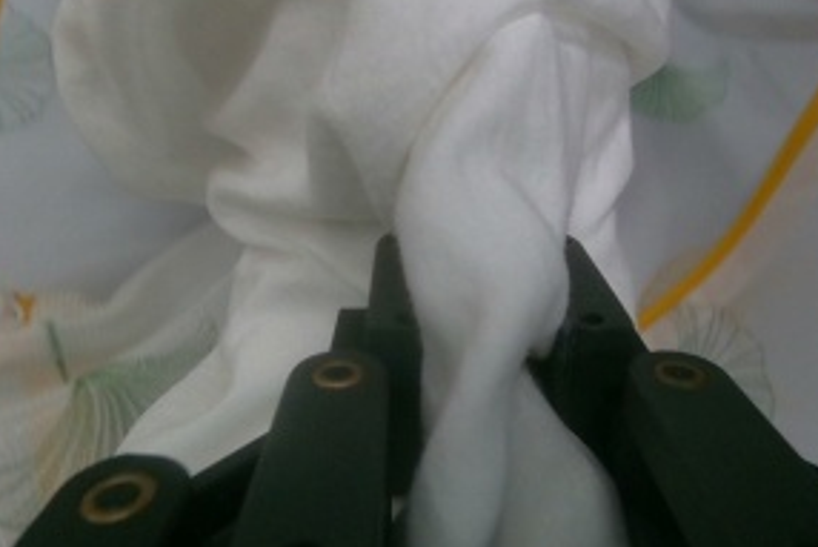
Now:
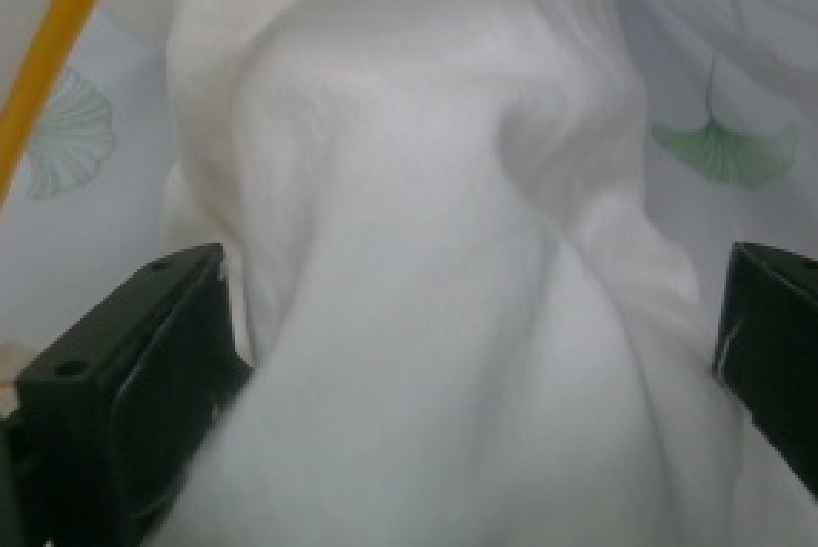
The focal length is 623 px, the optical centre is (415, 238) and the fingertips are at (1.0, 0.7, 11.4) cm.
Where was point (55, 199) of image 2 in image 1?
[0, 137]
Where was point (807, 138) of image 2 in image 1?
[736, 70]
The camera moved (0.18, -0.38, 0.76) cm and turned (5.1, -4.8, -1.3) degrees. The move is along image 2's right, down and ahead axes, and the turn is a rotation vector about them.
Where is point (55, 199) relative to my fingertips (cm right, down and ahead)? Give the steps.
Same point in image 1: (0, 137)
Lens distortion: small, but there's too little parallax to triangulate reliably
Depth ≈ 18.4 cm
Right of the camera = (x - centre x) * depth / focal length = (55 - 415) * 18.4 / 623 = -10.6 cm
Down from the camera = (y - centre y) * depth / focal length = (199 - 238) * 18.4 / 623 = -1.2 cm
Offset = (right, down, depth) - fingertips = (-10.6, -1.2, 18.4) - (1.0, 0.7, 11.4) = (-11.6, -1.9, 7.0) cm
Between the fingers? no
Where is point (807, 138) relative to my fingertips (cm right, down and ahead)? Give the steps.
Same point in image 1: (736, 70)
Lens distortion: small
With the camera's turn undone = (736, 70) rotated by (-5.1, 4.8, 1.3) degrees = (801, 130)
Disparity in y = 130 - 138 = -8 px, too small to triangulate
Depth ≈ 24.6 cm
Right of the camera ≈ 15.7 cm
Down from the camera ≈ -4.0 cm
Offset = (right, down, depth) - fingertips = (15.7, -4.0, 24.6) - (1.0, 0.7, 11.4) = (14.7, -4.7, 13.2) cm
Between the fingers? no
